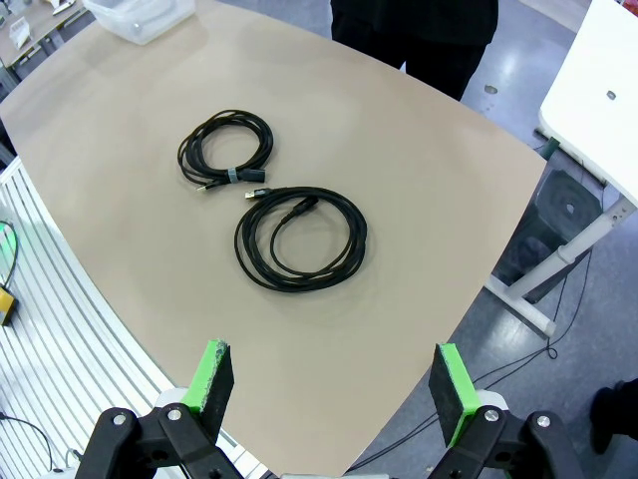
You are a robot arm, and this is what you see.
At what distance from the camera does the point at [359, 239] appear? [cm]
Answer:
The depth is 44.2 centimetres.
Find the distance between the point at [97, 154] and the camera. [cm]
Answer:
Roughly 55.1 centimetres from the viewpoint.
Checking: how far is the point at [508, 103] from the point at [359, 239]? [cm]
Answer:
Around 170.5 centimetres.
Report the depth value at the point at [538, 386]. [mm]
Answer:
The depth is 1081 millimetres.
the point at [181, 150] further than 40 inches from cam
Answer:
Nope.
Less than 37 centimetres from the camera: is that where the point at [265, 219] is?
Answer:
Nope.
